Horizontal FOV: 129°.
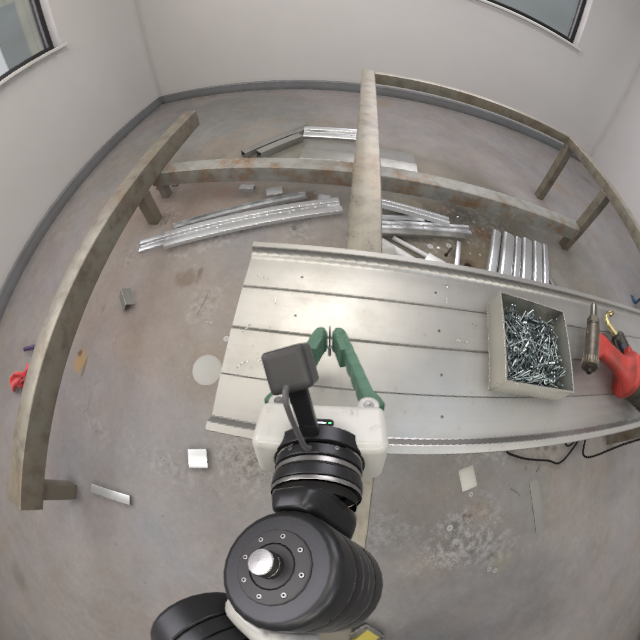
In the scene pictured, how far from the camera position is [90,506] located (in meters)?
0.652

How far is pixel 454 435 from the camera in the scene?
1.118 feet

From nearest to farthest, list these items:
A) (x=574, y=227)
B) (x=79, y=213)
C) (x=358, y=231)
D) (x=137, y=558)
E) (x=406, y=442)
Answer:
(x=406, y=442) → (x=358, y=231) → (x=137, y=558) → (x=574, y=227) → (x=79, y=213)

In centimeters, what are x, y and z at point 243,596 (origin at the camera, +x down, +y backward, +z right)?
(13.7, -9.0, -3.8)

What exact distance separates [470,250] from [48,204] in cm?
267.3

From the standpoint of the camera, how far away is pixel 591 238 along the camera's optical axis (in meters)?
1.325

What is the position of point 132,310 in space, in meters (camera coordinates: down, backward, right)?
(-0.040, -1.015, -0.784)

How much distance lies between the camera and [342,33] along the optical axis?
1536 mm

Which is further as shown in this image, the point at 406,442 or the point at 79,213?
the point at 79,213

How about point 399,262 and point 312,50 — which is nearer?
point 399,262

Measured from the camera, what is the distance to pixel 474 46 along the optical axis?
137.7 centimetres

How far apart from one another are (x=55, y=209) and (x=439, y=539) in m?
2.815

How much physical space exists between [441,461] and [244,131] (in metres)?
2.183

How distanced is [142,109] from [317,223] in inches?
98.86

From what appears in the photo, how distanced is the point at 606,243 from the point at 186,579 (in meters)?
3.075

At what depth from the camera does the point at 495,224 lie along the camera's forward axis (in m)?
1.275

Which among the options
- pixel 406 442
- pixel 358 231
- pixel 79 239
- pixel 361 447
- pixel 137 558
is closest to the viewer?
pixel 361 447

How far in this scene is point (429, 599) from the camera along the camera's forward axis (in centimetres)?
56.1

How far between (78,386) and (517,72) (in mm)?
3833

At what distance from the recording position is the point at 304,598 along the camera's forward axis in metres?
0.083

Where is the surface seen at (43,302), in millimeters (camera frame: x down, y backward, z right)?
(-95, -1032, -1507)

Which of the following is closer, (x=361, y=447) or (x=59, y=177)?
(x=361, y=447)

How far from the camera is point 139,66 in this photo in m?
1.562
